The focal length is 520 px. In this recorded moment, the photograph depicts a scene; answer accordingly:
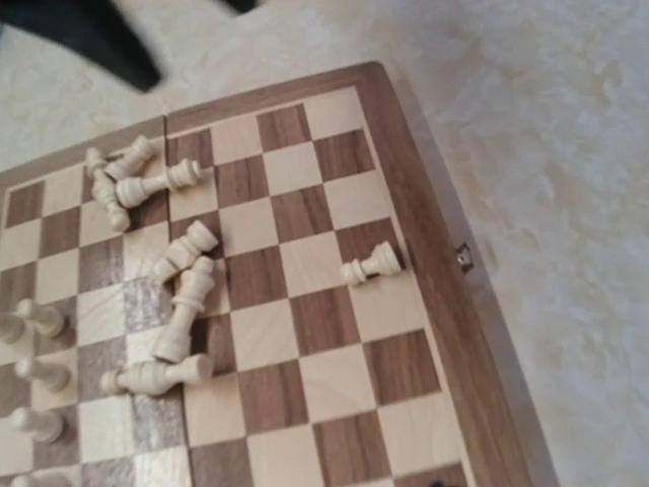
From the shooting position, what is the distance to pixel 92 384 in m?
0.247

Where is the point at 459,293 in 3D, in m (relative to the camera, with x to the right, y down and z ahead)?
(0.066, 0.024, 0.240)

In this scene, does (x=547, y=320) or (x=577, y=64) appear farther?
(x=577, y=64)

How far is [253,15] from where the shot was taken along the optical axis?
0.399 metres

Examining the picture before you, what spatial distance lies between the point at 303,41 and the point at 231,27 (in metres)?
0.066

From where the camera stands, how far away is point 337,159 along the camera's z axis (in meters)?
0.287

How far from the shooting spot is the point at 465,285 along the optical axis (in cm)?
24.2

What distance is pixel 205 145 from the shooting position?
306mm

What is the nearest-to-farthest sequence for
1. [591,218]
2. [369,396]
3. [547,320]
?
[369,396], [547,320], [591,218]

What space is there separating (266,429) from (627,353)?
0.597ft

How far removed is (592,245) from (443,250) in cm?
9.0

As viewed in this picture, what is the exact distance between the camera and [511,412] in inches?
9.19

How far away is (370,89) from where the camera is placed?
308 mm

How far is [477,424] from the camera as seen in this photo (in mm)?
211

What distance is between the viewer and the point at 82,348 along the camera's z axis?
0.257 metres

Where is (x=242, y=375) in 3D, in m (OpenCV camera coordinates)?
(-0.036, 0.062, 0.237)

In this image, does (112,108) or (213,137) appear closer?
(213,137)

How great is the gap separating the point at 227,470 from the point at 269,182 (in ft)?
0.499

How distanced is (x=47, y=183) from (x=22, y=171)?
1.14 inches

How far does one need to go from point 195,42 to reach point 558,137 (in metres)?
0.283

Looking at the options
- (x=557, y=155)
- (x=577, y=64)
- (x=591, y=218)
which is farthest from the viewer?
(x=577, y=64)

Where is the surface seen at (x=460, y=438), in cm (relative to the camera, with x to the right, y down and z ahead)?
(6.0, 8.3, 21.0)
